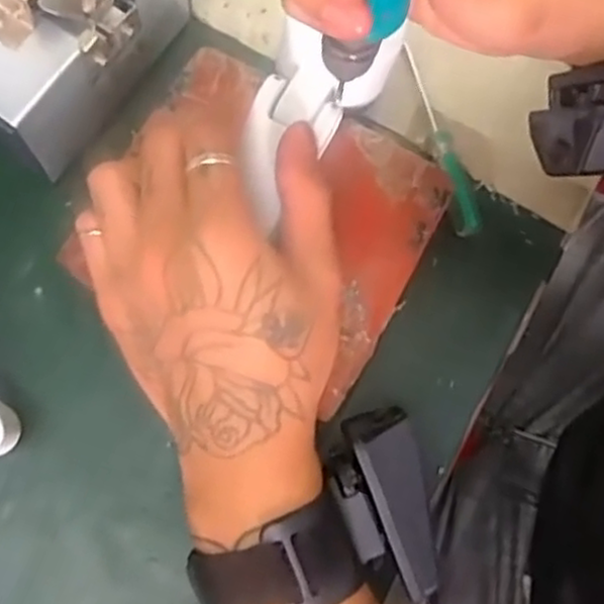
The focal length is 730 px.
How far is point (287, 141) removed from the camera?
0.304 m

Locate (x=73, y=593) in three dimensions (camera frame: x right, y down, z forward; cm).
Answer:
(-10.1, 12.5, 34.0)

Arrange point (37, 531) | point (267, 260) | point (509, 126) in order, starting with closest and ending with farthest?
point (267, 260) → point (37, 531) → point (509, 126)

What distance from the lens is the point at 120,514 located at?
34.8 centimetres

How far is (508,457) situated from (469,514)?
5.2cm

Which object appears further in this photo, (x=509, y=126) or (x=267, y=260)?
(x=509, y=126)

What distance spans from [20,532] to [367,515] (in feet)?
0.507

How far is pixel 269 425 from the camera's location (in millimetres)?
287

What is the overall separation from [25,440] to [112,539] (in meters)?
0.061

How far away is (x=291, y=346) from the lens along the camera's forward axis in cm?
28.4

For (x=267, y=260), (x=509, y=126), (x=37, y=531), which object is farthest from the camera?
(x=509, y=126)

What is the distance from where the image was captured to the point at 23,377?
0.356m

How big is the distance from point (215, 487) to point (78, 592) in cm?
9.8

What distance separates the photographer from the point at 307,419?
294mm

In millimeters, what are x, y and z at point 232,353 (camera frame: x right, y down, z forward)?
(-27, 17, 280)

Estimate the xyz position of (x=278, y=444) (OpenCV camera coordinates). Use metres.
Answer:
(-0.010, 0.051, 0.288)

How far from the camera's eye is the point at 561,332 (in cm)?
53.7

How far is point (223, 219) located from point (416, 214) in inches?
4.37

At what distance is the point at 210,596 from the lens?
11.48 inches

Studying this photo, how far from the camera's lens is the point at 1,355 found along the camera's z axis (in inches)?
14.01

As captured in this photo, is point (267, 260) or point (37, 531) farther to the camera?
point (37, 531)

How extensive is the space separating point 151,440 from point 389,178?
16.9 cm
